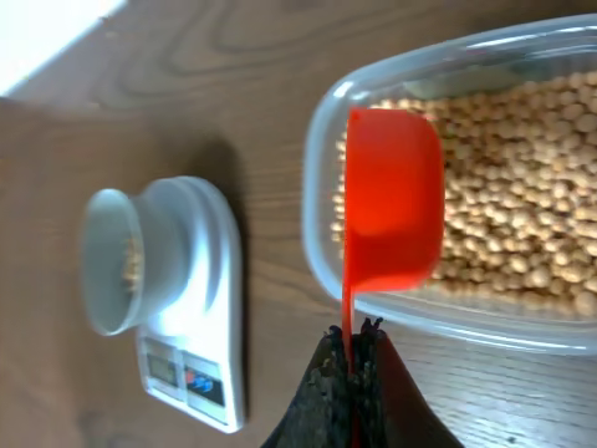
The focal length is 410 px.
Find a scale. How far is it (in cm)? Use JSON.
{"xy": [190, 335], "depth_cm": 36.1}
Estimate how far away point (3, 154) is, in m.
0.856
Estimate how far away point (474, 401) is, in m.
0.226
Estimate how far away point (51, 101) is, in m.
0.675
